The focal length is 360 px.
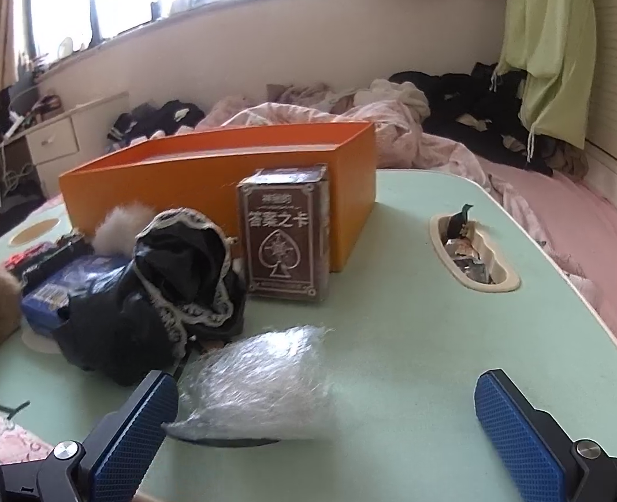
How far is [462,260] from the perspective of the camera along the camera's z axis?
0.672 ft

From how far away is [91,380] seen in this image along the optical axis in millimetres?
130

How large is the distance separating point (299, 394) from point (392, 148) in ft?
2.208

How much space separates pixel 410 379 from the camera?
0.123 meters

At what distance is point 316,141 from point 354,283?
14.5 cm

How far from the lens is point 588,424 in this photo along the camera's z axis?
0.086 m

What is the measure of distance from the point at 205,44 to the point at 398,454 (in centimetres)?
161.9

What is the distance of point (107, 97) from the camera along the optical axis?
53.81 inches

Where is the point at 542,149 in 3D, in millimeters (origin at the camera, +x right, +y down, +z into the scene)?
(675, -308, 850)

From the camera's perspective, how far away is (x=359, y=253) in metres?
0.217

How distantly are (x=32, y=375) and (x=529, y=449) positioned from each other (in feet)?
0.674

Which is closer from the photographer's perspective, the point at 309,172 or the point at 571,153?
the point at 309,172

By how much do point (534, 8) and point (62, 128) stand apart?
1.744m

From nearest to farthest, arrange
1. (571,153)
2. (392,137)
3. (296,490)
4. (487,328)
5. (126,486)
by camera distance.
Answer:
1. (126,486)
2. (296,490)
3. (487,328)
4. (392,137)
5. (571,153)

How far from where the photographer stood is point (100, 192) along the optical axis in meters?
0.219

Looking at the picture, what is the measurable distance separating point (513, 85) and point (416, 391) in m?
1.167

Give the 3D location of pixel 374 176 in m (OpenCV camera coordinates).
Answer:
(0.051, -0.058, 0.272)

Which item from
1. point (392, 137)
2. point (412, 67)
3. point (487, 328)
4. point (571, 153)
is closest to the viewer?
point (487, 328)

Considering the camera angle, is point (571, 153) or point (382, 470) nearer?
point (382, 470)

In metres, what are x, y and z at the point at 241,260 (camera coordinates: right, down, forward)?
(-0.033, 0.005, 0.174)

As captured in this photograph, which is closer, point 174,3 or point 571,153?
point 571,153

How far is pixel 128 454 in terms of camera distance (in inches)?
2.78

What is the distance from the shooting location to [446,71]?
1.174 meters
